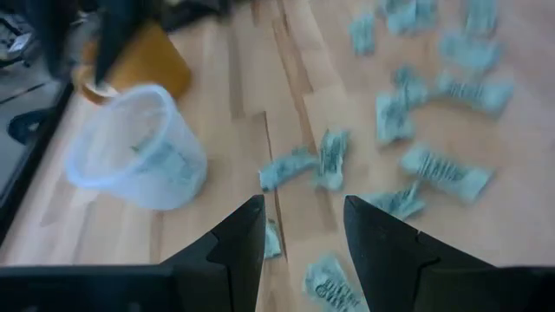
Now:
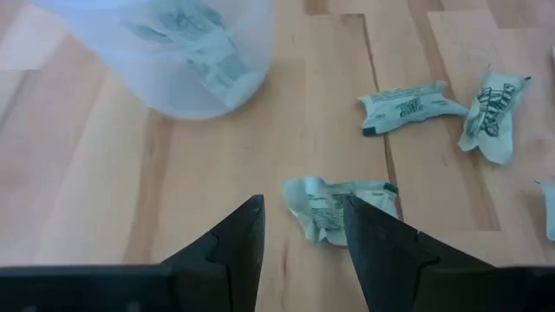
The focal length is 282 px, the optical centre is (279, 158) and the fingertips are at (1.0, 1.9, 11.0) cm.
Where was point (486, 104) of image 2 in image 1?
[325, 154]
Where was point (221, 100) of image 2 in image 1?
[185, 193]
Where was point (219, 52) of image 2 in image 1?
[177, 165]
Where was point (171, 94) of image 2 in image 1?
[158, 196]
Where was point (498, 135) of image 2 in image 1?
[336, 171]
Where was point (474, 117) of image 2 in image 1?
[320, 164]
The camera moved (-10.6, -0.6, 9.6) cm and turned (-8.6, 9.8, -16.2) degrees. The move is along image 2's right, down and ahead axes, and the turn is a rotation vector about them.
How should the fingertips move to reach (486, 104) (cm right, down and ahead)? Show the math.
Same point in image 1: (325, 154)
Lens distortion: small
Corrected for the turn = (325, 154) rotated by (8.6, -9.8, 16.2) degrees = (282, 118)
Shift in x = 282 - 486 = -204 px
Pixels from centre = 282 - 279 = 3 px
Depth = (focal length * move right - pixels from centre * move ahead) / shift = (282 * (-10.6) - 3 * 9.6) / (-204) = (-2989.2 - 28.8) / (-204) = -3018 / (-204) = 14.8 cm
Right of the camera ~ 11.0 cm
Down from the camera ~ -2.9 cm
Offset = (right, down, depth) - fingertips = (11.0, -2.9, 14.8) - (1.0, 1.9, 11.0) = (10.0, -4.8, 3.8) cm
Between the fingers? no
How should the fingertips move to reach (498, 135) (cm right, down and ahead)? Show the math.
Same point in image 1: (336, 171)
Lens distortion: small
Corrected for the turn = (336, 171) rotated by (8.6, -9.8, 16.2) degrees = (288, 138)
Shift in x = 288 - 498 = -210 px
Pixels from centre = 288 - 279 = 9 px
Depth = (focal length * move right - pixels from centre * move ahead) / shift = (282 * (-10.6) - 9 * 9.6) / (-210) = (-2989.2 - 86.4) / (-210) = -3075.6 / (-210) = 14.6 cm
Right of the camera ~ 11.5 cm
Down from the camera ~ -1.2 cm
Offset = (right, down, depth) - fingertips = (11.5, -1.2, 14.6) - (1.0, 1.9, 11.0) = (10.5, -3.1, 3.6) cm
Between the fingers? no
